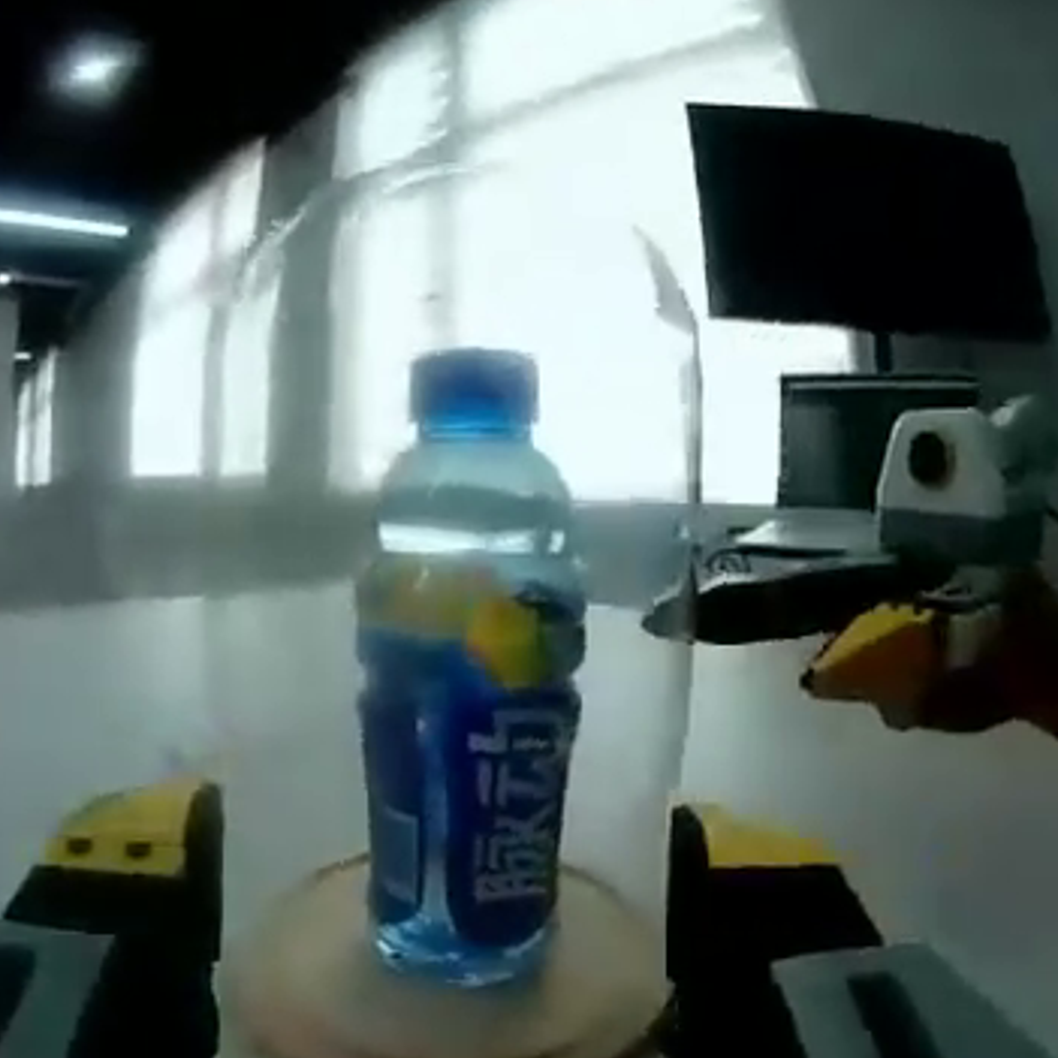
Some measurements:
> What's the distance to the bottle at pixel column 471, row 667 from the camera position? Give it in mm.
165 millimetres
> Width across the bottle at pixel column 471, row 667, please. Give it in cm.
6 centimetres
